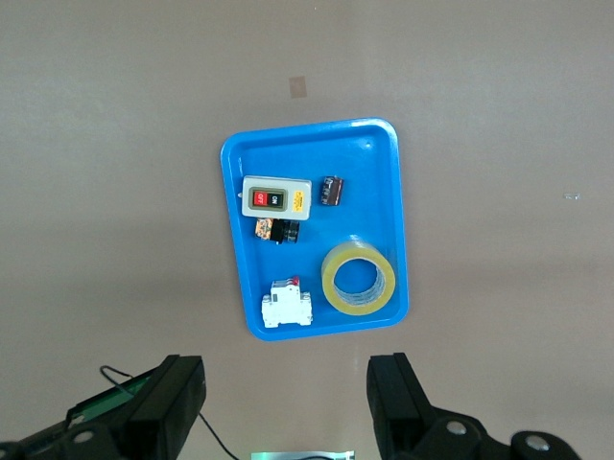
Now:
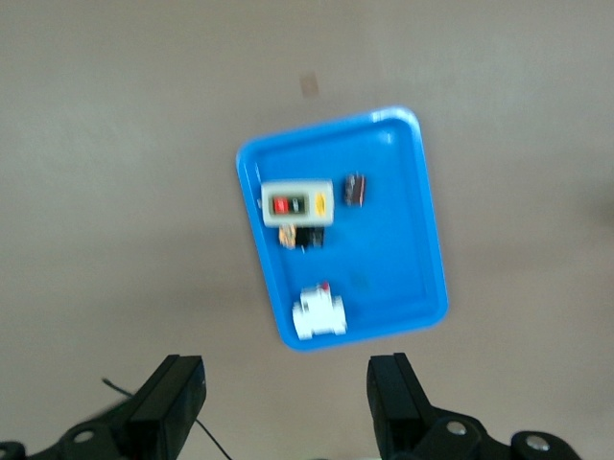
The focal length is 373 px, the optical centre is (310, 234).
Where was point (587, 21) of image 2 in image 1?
[551, 61]
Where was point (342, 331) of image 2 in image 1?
[308, 323]
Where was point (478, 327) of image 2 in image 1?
[433, 330]
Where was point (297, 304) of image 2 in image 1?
[267, 295]
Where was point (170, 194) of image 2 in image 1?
[151, 177]
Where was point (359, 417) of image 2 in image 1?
[316, 408]
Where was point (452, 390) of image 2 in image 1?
hidden
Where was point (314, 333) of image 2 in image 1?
[280, 324]
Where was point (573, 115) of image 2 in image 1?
[533, 143]
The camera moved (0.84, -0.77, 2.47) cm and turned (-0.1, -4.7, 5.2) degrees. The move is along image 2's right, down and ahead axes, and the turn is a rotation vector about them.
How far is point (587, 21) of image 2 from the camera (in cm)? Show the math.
Match in image 1: (551, 61)
Lens distortion: small
With the camera's turn undone = (551, 61) rotated by (0.1, 4.7, -5.2) degrees = (579, 26)
Parallax in x = 579 - 587 = -8 px, too small to triangulate
Depth by eye ≈ 50.7 cm
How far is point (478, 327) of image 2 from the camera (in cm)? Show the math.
Match in image 1: (433, 330)
Lens distortion: small
With the camera's turn undone = (433, 330) rotated by (0.1, 4.7, -5.2) degrees = (476, 319)
Parallax in y = 319 - 327 = -8 px, too small to triangulate
Depth by eye ≈ 60.4 cm
